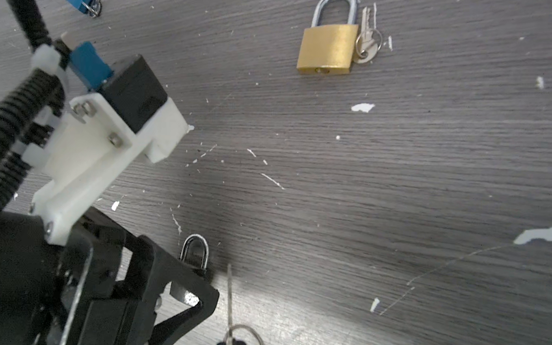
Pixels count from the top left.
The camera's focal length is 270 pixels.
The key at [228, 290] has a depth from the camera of 7.8 inches.
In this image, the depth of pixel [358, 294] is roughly 6.8 inches.
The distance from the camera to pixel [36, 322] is 3.7 inches.
